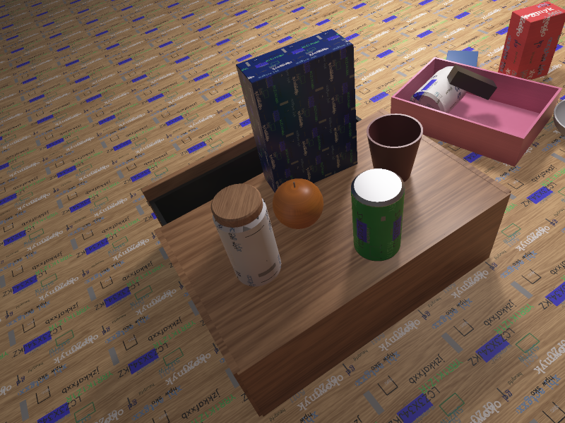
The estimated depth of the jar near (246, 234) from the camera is 52 centimetres.
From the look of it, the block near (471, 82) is 96 centimetres from the camera.
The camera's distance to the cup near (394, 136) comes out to 70 centimetres.
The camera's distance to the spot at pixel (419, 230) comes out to 63 centimetres.
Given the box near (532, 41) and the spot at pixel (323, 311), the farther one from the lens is the box near (532, 41).
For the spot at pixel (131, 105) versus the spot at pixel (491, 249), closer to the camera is the spot at pixel (491, 249).
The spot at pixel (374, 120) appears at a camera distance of 67 centimetres.
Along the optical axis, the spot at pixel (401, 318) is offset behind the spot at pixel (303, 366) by 10 centimetres.
